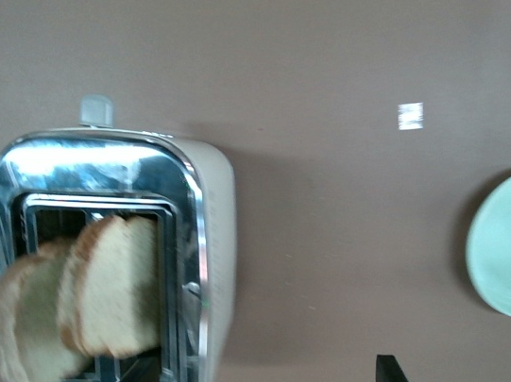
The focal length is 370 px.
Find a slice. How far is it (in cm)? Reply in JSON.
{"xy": [108, 317], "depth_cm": 24.9}
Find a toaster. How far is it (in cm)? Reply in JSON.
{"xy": [61, 179], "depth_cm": 25.2}
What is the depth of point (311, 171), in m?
0.440
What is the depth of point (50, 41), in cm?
40.1
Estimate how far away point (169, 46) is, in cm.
40.7
